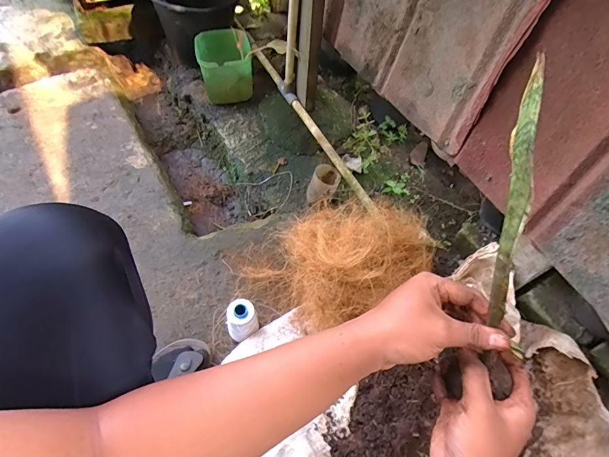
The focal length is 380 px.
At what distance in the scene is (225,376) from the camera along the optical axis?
33.3 centimetres

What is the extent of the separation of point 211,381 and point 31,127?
1041mm

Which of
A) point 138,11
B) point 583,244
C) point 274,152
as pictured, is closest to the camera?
point 583,244

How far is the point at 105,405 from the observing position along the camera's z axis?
1.030 ft

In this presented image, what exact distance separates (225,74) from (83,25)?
472 mm

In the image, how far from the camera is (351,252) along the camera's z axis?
0.655 metres

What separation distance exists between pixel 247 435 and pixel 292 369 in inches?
2.47

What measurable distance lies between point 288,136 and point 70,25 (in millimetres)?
784

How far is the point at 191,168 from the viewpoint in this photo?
3.804 ft

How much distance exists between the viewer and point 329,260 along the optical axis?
0.653 m

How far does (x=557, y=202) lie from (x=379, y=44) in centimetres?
45.5

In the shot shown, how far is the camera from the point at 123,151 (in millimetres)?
979

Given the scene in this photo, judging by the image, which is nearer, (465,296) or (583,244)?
(465,296)

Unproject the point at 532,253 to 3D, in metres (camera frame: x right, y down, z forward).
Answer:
(0.435, 0.048, 0.724)

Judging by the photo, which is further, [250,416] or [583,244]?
[583,244]

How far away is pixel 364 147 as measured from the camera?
102.2 centimetres

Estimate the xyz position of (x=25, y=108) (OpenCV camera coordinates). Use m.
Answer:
(-0.781, -0.335, 1.061)

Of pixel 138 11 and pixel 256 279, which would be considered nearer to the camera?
pixel 256 279

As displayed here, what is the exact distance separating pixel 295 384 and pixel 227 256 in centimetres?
54.2

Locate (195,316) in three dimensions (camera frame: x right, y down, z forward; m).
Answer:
(-0.220, 0.179, 0.767)

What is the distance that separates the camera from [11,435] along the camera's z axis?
25.5 centimetres

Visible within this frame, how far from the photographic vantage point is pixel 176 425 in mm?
302

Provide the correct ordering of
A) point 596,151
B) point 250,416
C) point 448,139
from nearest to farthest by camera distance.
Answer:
1. point 250,416
2. point 596,151
3. point 448,139
